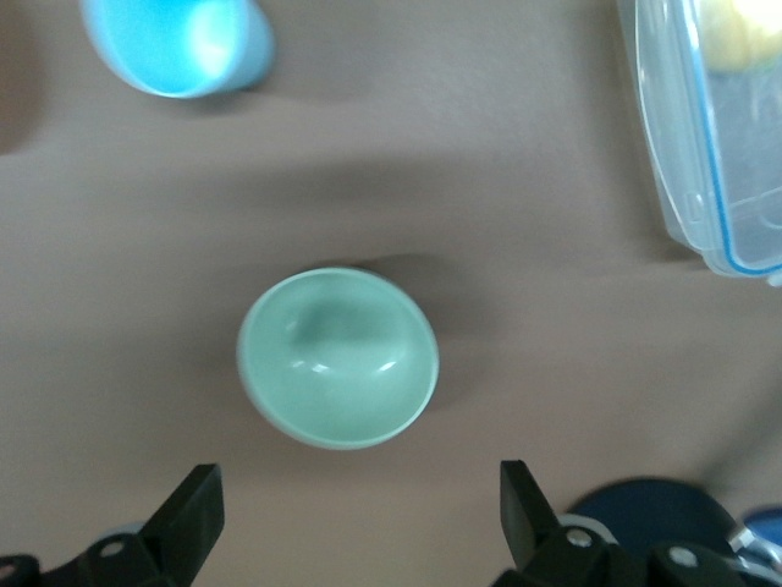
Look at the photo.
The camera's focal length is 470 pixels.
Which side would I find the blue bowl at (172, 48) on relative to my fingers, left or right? left
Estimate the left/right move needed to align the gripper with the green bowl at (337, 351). 3.1 cm left
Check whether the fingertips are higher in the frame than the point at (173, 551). yes
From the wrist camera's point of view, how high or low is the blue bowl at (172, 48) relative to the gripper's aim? 19.9 cm up
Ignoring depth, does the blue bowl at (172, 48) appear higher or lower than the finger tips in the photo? higher
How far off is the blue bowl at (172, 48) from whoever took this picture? about 29.6 cm
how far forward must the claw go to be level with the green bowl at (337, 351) about 20.8 cm
